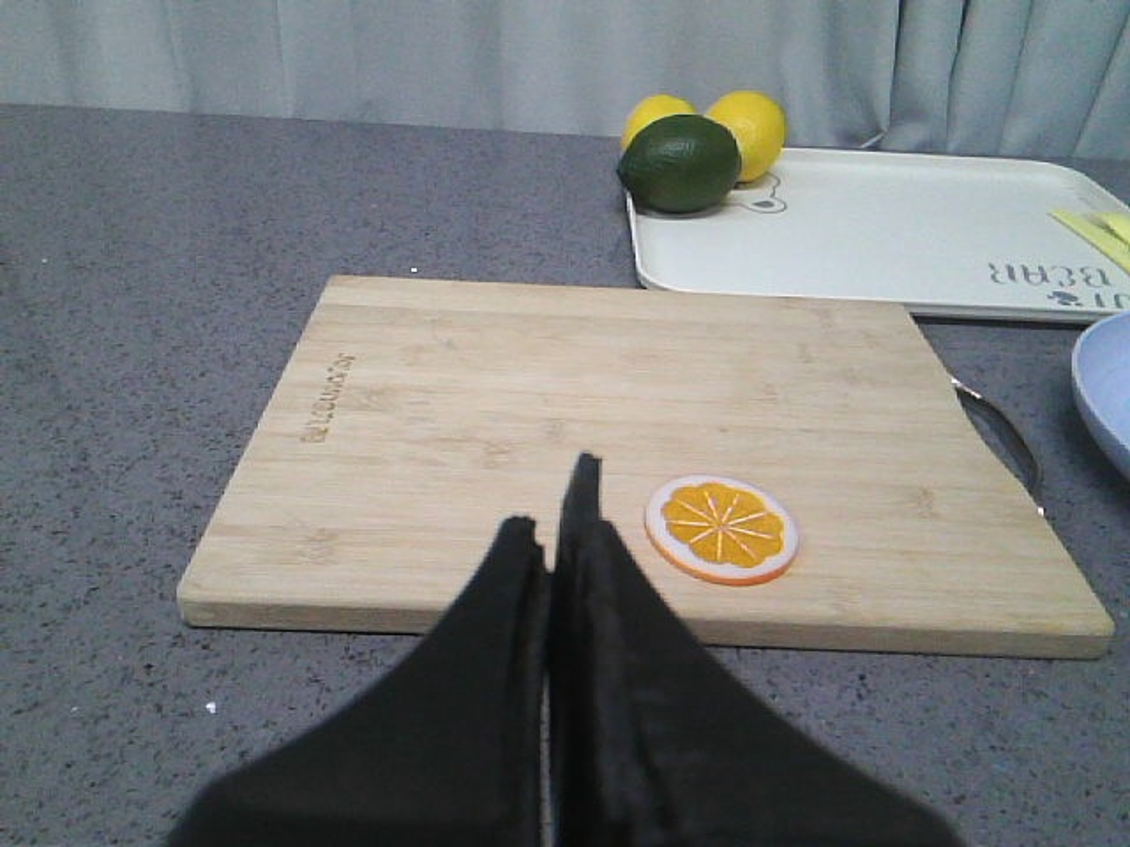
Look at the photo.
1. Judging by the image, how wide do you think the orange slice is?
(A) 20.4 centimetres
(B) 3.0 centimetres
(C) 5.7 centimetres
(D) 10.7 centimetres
C
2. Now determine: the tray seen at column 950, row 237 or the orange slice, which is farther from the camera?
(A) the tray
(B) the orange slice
A
